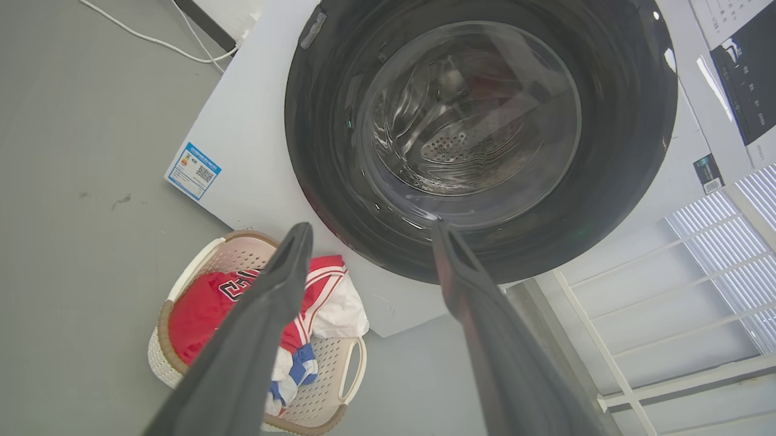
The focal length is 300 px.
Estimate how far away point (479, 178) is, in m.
0.507
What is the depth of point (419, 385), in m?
0.789
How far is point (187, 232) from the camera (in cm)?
57.2
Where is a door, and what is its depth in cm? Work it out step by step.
Position in the image: (624, 152)
Edges: (287, 141), (668, 141)
Apparent size = 668 − 287 = 381 px
True size ≈ 48.5 cm
Distance from the camera = focal length × true size / apparent size = 300 × 48.5 / 381 = 38.2 cm
